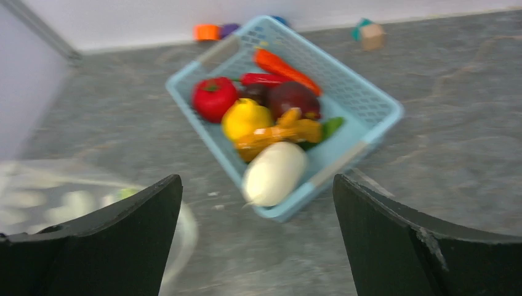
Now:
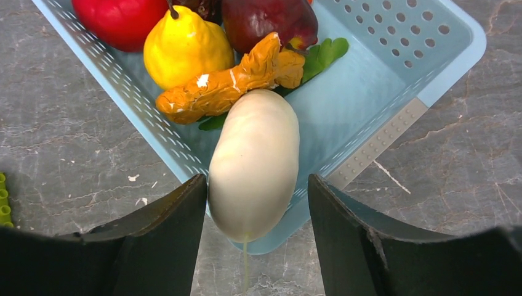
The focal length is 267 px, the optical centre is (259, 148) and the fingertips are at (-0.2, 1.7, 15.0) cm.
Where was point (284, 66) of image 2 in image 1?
[305, 126]
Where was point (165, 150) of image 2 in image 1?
[234, 169]
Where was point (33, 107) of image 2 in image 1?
[160, 157]
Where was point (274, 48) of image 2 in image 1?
[295, 114]
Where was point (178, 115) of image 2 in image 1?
[242, 149]
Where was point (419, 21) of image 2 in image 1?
[374, 102]
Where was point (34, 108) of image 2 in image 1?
[160, 157]
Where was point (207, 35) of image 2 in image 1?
[258, 111]
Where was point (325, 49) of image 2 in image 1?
[332, 122]
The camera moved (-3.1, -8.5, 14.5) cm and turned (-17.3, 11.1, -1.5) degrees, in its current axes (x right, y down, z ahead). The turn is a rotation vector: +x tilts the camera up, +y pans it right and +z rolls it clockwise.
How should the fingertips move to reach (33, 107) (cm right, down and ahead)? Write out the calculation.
In image 1: (160, 157)
Lens distortion: small
Without the rotation = (160, 157) rotated by (17.3, -11.1, 1.5) degrees = (91, 67)
Shift in x = 91 - 33 = 58 px
Pixels from centre = 91 - 259 = -168 px
Depth = (focal length · move right - pixels from centre · move ahead) / shift = (267 · (-3.1) - (-168) · 14.5) / 58 = (-827.7 - (-2436)) / 58 = 1608.3 / 58 = 27.7 cm
Right of the camera ≈ -23.8 cm
Down from the camera ≈ -4.4 cm
From the fingertips = (right, down, depth) - fingertips = (-23.8, -4.4, 27.7) - (-0.2, 1.7, 15.0) = (-23.6, -6.1, 12.7) cm
Between the fingers? no
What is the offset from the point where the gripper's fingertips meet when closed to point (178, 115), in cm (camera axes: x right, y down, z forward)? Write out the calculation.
In image 1: (242, 149)
Lens distortion: small
Without the rotation = (242, 149) rotated by (17.3, -11.1, 1.5) degrees = (187, 63)
Shift in y = 63 - 115 = -52 px
Pixels from centre = 63 - 148 = -85 px
Depth = (focal length · move down - pixels from centre · move ahead) / shift = (267 · (-8.5) - (-85) · 14.5) / (-52) = (-2269.5 - (-1232.5)) / (-52) = -1037 / (-52) = 19.9 cm
Right of the camera = (x - centre x) · depth / focal length = (178 - 259) · 19.9 / 267 = -6.0 cm
Down from the camera = (y - centre y) · depth / focal length = (115 - 148) · 19.9 / 267 = -2.5 cm
From the fingertips = (right, down, depth) - fingertips = (-6.0, -2.5, 19.9) - (-0.2, 1.7, 15.0) = (-5.8, -4.2, 4.9) cm
Between the fingers? no
